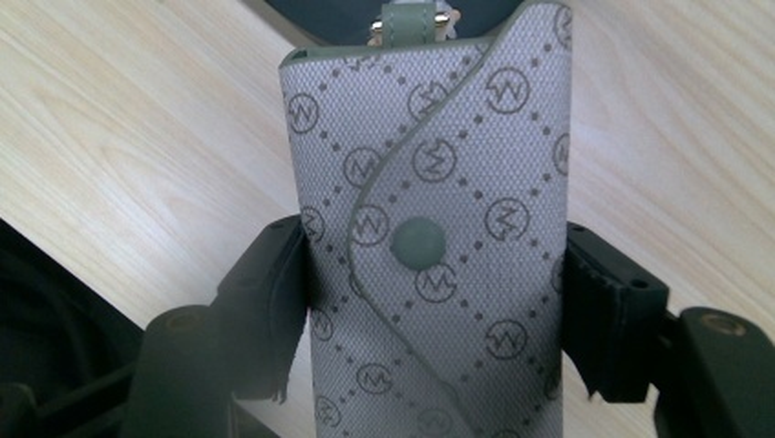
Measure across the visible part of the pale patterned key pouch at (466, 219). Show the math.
True size ~ 5.4 cm
Edge pixels: (302, 219), (565, 219)
Size in the image = 565 - 302 = 263 px
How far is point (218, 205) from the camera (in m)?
0.206
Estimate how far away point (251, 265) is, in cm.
7.6
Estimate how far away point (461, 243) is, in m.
0.077
